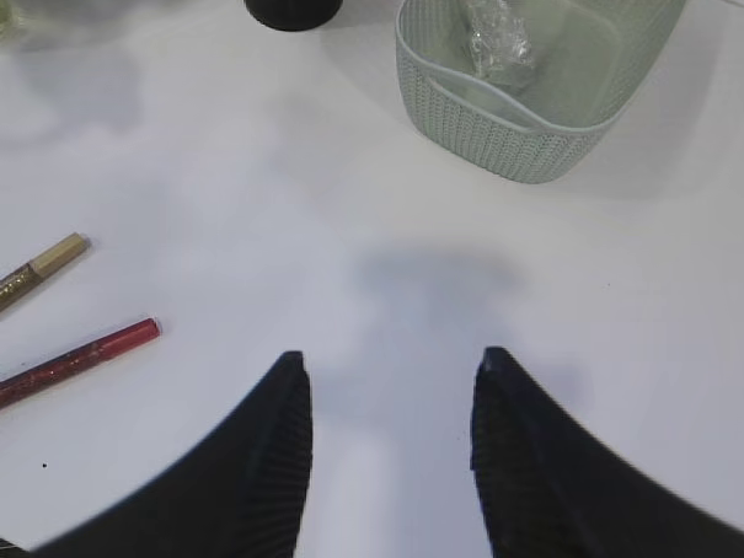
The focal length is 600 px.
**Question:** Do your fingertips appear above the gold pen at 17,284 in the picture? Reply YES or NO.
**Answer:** NO.

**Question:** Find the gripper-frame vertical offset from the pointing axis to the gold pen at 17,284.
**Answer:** 4.1 inches down.

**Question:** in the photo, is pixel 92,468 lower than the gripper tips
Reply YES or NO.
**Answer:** YES.

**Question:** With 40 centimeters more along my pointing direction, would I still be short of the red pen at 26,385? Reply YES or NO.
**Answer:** NO.

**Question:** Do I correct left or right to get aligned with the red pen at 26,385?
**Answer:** Left.

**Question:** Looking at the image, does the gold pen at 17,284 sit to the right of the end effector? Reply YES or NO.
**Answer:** NO.

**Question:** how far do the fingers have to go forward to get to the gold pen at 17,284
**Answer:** 9.2 inches.

